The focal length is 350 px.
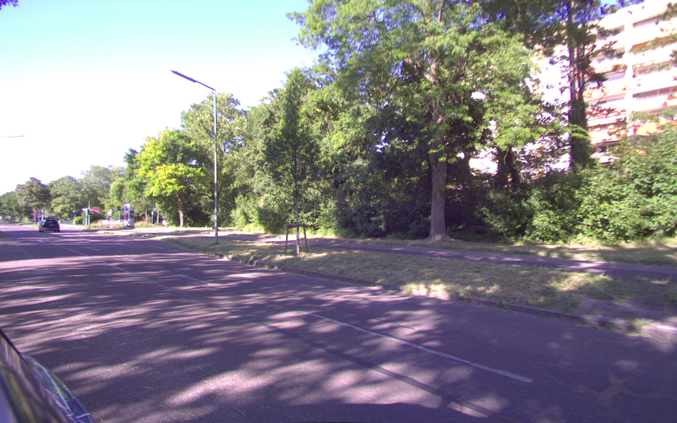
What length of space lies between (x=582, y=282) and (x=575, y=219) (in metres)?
10.7

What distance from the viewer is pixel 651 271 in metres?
9.52

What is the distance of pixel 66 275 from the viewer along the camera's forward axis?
9475 mm

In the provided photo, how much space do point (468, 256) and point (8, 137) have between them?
130 feet

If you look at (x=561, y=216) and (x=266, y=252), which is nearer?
(x=266, y=252)

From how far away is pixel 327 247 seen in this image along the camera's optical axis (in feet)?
55.7

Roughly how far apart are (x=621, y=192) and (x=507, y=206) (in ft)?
15.2

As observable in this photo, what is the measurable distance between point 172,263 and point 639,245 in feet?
64.0

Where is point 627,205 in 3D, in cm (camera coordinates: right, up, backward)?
(1314, 22, -1570)

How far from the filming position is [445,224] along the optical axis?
16.8 metres

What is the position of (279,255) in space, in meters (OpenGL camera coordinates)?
(-2.08, -1.73, -13.74)

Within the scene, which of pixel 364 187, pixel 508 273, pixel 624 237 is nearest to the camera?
pixel 508 273

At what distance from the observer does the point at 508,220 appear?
17.4 m

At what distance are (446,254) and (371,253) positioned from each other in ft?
9.98

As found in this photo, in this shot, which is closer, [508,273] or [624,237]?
[508,273]

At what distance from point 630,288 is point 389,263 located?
5.42 metres

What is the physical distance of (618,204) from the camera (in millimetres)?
16417

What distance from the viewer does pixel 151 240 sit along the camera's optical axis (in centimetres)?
2763

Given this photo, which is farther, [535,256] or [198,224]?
[198,224]

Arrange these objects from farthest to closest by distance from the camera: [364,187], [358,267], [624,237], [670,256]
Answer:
[364,187] → [624,237] → [670,256] → [358,267]

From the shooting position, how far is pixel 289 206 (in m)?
28.6

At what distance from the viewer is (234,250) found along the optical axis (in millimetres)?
16703

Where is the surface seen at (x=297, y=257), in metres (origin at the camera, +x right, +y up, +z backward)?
(-1.28, -1.64, -12.54)
